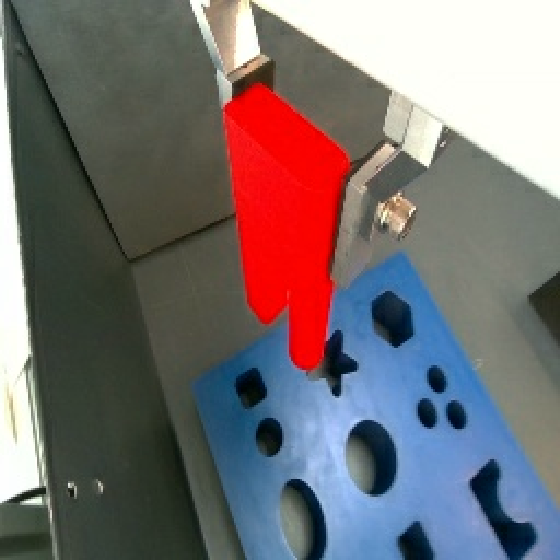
[request] Ranking the spot at pixel column 532, row 394 and the spot at pixel column 552, row 230 by distance from the camera, which comes out farther?
[A] the spot at pixel column 532, row 394 [B] the spot at pixel column 552, row 230
[reply] [B] the spot at pixel column 552, row 230
[request] At what distance from the camera does the spot at pixel column 491, row 226 appear?
[A] 29.0 cm [B] 43.8 cm
[reply] [B] 43.8 cm
[request] What's the range from the camera to the spot at pixel column 27, row 149?
[A] 15.1 cm [B] 24.2 cm
[reply] [B] 24.2 cm
[request] For this image, determine the depth of the spot at pixel column 469, row 29.
[A] 3.2 cm [B] 12.4 cm [C] 24.3 cm [D] 6.3 cm
[reply] [D] 6.3 cm
